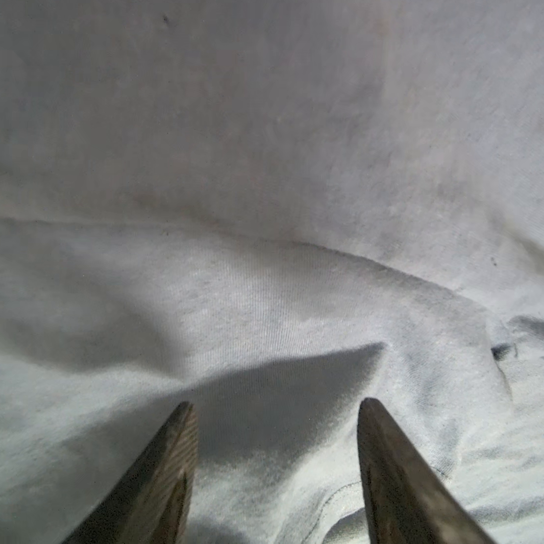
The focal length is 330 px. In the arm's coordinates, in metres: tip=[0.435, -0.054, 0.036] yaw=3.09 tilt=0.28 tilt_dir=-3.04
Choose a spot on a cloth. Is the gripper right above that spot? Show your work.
Cloth: pixel (270, 189)
Spot straight below the gripper: (256, 363)
Offset right in the picture ≈ 0.005 m
Offset up in the picture ≈ 0.059 m
Picture right, in the arm's axes = (cos(yaw), sin(yaw)) = (cos(3.09), sin(3.09)) = (-0.999, 0.052)
Picture up, in the arm's axes = (-sin(yaw), cos(yaw)) = (-0.052, -0.999)
Move = offset right × picture right + offset up × picture up = 0.005 × (-0.999, 0.052) + 0.059 × (-0.052, -0.999) = (-0.008, -0.059) m
Goal = tip + move = (0.435, -0.054) + (-0.008, -0.059) = (0.427, -0.113) m
Length of the move = √((-0.008)² + (-0.059)²) = 0.060 m
Lined up (within 0.02 m)? 0.060 ≥ 0.02, so no
